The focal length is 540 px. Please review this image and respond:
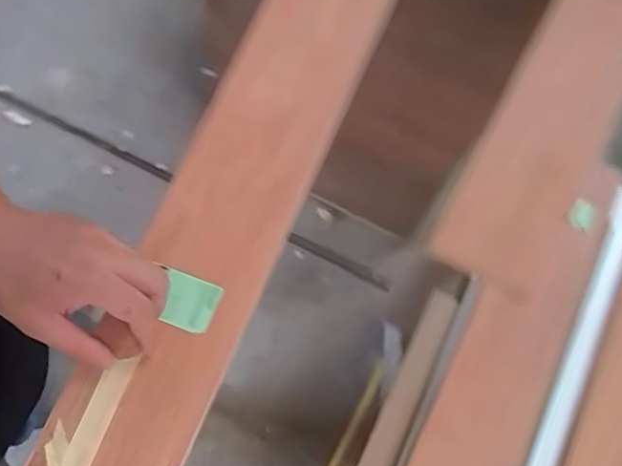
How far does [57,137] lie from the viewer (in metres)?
1.46

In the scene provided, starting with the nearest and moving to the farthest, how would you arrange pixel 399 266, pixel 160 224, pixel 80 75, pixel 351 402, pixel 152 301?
pixel 152 301 → pixel 160 224 → pixel 351 402 → pixel 399 266 → pixel 80 75

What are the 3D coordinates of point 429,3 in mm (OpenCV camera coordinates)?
(166, -325, 848)

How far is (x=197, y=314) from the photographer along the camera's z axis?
1.256ft

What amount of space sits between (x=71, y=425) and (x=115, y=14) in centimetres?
168.9

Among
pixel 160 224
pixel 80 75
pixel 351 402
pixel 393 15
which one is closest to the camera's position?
pixel 160 224

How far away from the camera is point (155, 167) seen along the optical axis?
4.861 feet

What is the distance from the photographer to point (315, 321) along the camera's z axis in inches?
52.04

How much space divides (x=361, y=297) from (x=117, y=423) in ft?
3.39

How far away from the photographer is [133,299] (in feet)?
1.10

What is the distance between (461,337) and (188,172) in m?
0.43

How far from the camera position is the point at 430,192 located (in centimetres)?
120.6

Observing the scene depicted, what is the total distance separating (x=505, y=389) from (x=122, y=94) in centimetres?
131.9

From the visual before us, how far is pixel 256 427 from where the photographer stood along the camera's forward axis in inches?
47.87

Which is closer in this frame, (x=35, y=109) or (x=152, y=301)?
(x=152, y=301)

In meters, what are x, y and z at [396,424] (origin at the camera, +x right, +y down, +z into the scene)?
(0.115, 0.260, 0.711)

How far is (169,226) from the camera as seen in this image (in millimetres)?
411

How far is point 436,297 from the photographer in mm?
741

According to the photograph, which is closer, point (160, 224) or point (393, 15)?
point (160, 224)

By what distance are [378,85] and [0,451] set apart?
865 millimetres

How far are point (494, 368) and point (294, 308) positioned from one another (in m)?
0.71

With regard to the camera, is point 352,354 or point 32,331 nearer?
point 32,331

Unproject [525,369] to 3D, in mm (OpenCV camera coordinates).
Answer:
(269, 174, 688)
